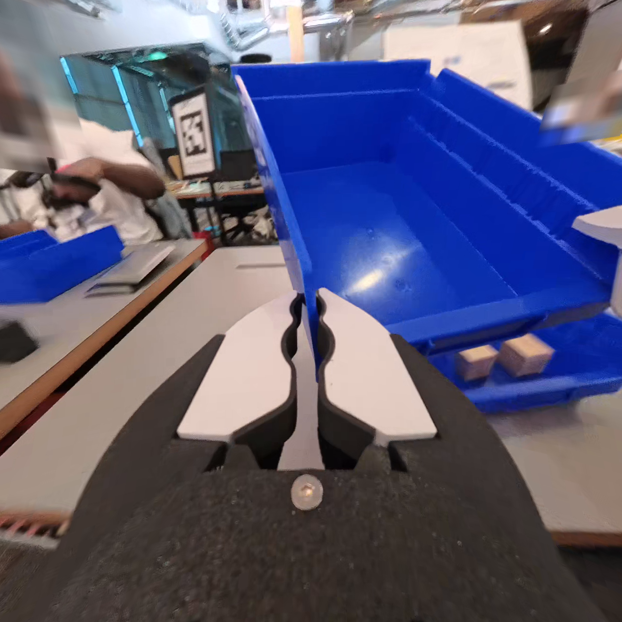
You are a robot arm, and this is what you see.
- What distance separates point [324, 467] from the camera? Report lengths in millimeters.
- From the viewpoint of this photo, point [324, 467] is 273 mm away.
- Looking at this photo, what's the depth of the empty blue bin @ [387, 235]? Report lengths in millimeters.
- The distance between the lens and the empty blue bin @ [387, 235] is 260 mm.
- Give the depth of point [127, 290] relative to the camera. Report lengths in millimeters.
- The depth of point [127, 290] is 585 mm.
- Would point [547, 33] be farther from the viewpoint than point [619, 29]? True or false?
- True.
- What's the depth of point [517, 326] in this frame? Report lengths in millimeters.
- The range from the camera to point [517, 326] is 151 mm.
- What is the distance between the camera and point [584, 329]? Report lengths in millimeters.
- The z-distance from the camera to point [584, 329] is 320 mm.
